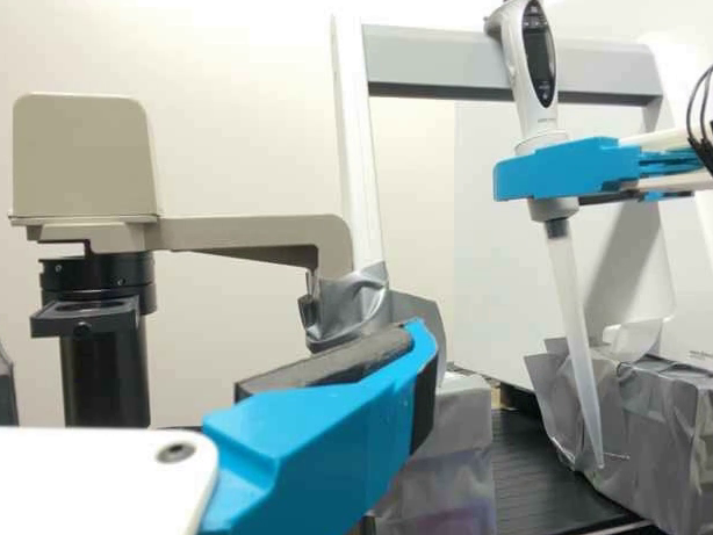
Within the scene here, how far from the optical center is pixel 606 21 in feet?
1.621

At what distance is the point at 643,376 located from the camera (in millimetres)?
395

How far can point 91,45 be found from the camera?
92.2 centimetres

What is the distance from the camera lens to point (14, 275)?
917mm

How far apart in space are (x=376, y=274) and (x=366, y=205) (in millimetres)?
49

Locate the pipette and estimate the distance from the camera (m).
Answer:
(537,80), 0.372 m

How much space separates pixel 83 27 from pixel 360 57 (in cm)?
78.2

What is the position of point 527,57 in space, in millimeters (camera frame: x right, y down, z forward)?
(125, -154, 373)

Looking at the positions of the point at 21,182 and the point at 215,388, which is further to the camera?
the point at 215,388

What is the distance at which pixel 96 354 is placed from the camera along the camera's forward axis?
298 millimetres

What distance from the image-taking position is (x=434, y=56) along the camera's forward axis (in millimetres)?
389

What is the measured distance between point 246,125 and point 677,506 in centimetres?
87.9

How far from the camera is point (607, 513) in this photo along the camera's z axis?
407 millimetres

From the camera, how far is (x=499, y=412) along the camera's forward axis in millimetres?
663

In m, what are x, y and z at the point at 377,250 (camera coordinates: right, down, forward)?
(0.014, -0.012, 0.336)

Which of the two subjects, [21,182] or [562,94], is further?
[562,94]

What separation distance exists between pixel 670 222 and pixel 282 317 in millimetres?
819

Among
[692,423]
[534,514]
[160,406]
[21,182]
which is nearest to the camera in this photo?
[21,182]
